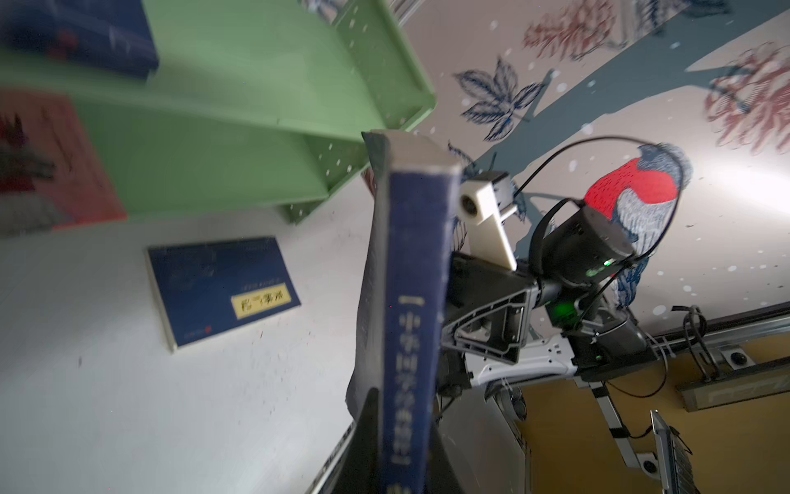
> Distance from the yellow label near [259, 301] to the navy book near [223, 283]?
about 5.7 centimetres
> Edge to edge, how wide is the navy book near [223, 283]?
about 12.7 centimetres
